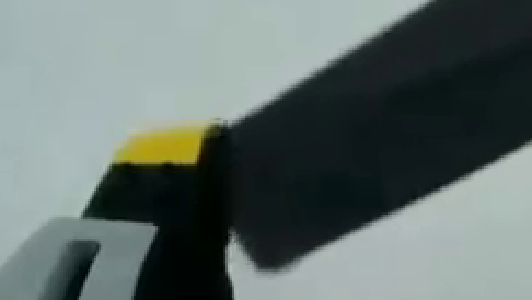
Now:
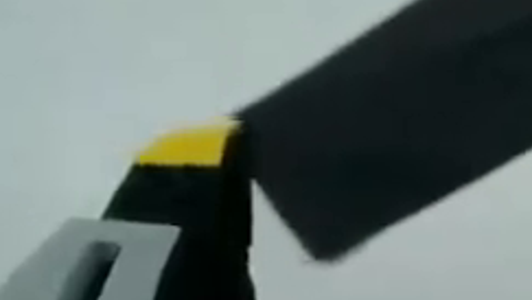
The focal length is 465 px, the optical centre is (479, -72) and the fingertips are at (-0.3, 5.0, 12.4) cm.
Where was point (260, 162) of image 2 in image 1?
[237, 173]
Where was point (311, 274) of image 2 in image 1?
[266, 281]
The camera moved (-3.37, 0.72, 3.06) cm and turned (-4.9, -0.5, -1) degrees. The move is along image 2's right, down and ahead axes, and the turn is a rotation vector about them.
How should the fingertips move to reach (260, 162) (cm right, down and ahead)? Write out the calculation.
Match in image 1: (237, 173)
Lens distortion: too large to triangulate
Depth ≈ 18.8 cm
Right of the camera ≈ -10.7 cm
Down from the camera ≈ 11.4 cm
From the fingertips = (right, down, depth) − fingertips = (-10.7, 11.4, 18.8) − (-0.3, 5.0, 12.4) = (-10.4, 6.4, 6.4) cm
Between the fingers? no
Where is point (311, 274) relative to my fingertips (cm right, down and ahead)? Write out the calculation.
Match in image 1: (266, 281)
Lens distortion: too large to triangulate
Depth ≈ 15.5 cm
Right of the camera ≈ -7.5 cm
Down from the camera ≈ 15.5 cm
From the fingertips = (right, down, depth) − fingertips = (-7.5, 15.5, 15.5) − (-0.3, 5.0, 12.4) = (-7.2, 10.5, 3.1) cm
Between the fingers? no
